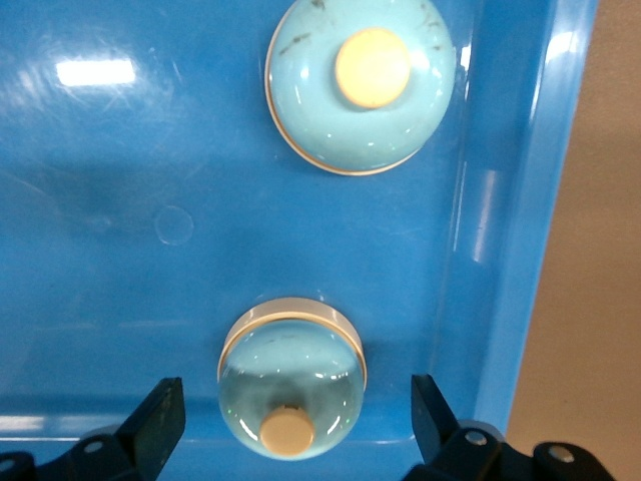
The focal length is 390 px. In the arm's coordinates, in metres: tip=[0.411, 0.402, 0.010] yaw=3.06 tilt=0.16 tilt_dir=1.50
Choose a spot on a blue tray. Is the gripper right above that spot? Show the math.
Blue tray: at (161, 210)
Going straight down, the gripper lands at: (297, 383)
Gap right in the image ≈ -0.052 m
Gap up in the image ≈ 0.073 m
Image right, in the arm's axes = (cos(yaw), sin(yaw)) = (cos(3.06), sin(3.06)) = (-0.997, 0.082)
Image up, in the arm's axes = (-sin(yaw), cos(yaw)) = (-0.082, -0.997)
Move = gap right * image right + gap up * image up = -0.052 * (-0.997, 0.082) + 0.073 * (-0.082, -0.997) = (0.046, -0.077) m
New position = tip + move = (0.411, 0.402) + (0.046, -0.077) = (0.457, 0.325) m
Length of the move = sqrt(0.046^2 + (-0.077)^2) = 0.090 m
Lined up (within 0.02 m)? 0.090 >= 0.02, so no
